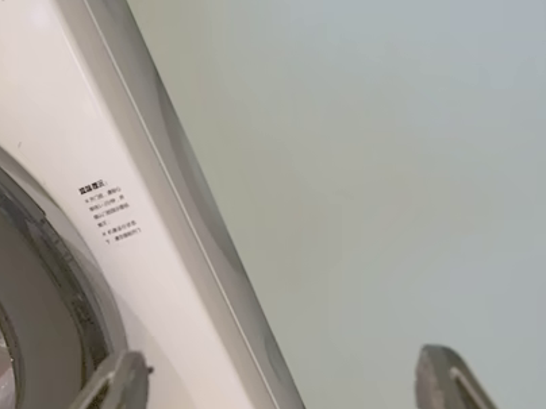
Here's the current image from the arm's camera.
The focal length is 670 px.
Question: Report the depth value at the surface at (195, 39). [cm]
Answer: Looks like 45.0 cm.

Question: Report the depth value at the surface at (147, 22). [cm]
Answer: Looks like 44.7 cm.

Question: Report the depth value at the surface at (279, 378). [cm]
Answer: Looks like 54.9 cm.

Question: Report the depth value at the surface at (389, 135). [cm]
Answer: Looks like 46.4 cm.

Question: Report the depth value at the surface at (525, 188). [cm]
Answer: Looks like 47.2 cm.

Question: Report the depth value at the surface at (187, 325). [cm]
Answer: Looks like 51.1 cm.

